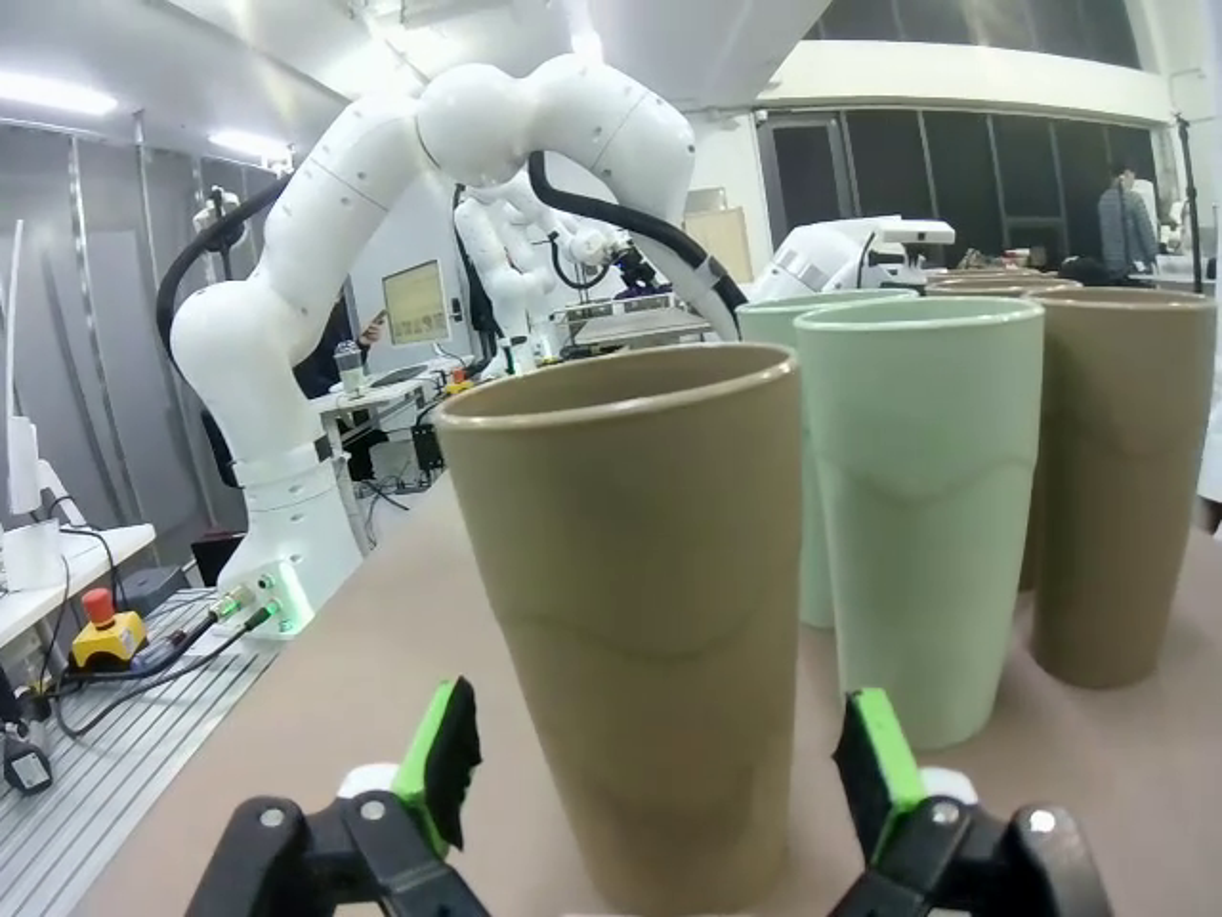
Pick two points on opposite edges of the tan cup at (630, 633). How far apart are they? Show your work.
Real size ≈ 7.0 cm
Endpoints: (507, 640), (797, 624)
Size in the image = √((797 - 507)² + (640 - 624)²) = 290 px
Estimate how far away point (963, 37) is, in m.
4.64
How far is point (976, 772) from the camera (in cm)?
21.2
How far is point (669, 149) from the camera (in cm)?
62.0
